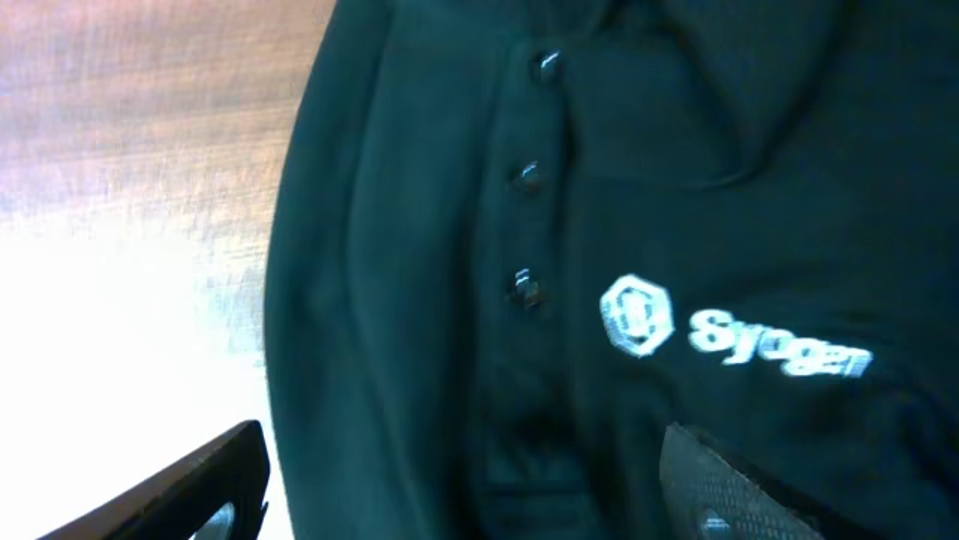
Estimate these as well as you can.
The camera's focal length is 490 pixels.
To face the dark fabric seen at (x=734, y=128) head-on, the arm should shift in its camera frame up.
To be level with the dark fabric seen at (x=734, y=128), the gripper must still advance 0.092 meters.
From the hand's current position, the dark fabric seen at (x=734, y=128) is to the right.
